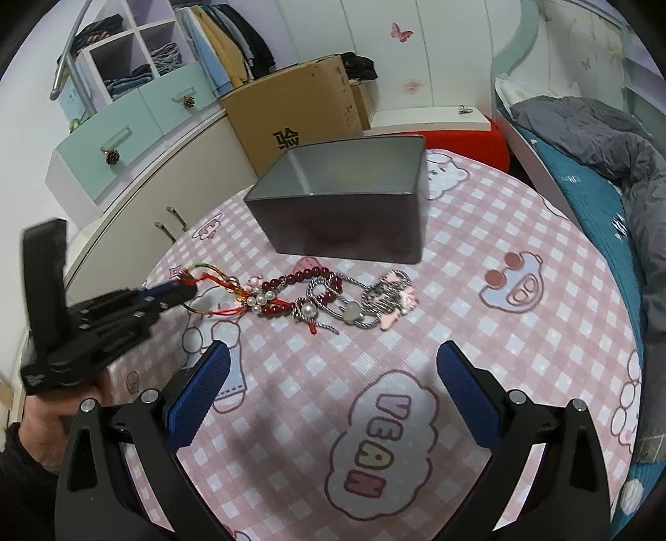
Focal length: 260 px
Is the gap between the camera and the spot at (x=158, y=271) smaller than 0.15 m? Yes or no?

No

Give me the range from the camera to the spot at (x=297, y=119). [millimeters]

818 mm

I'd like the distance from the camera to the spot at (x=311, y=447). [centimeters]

13 cm

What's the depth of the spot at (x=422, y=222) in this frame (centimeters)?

18 cm

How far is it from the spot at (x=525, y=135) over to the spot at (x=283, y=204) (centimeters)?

120 cm

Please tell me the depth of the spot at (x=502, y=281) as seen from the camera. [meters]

0.16 m

